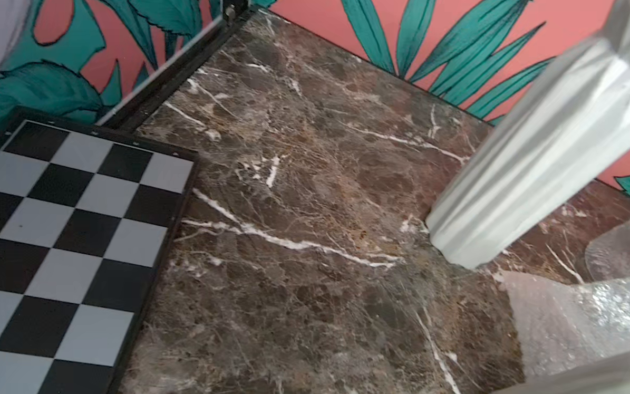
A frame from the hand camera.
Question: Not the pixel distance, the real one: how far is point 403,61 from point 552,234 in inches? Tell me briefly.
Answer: About 12.3 inches, straight-line.

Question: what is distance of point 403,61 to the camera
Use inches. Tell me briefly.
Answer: The depth is 21.3 inches.

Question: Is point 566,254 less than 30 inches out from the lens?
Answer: Yes.

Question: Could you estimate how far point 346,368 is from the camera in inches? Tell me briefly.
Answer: I'd estimate 10.9 inches.

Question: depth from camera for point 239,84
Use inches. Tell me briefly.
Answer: Approximately 17.0 inches.

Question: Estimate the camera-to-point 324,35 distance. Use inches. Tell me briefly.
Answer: The depth is 22.1 inches.

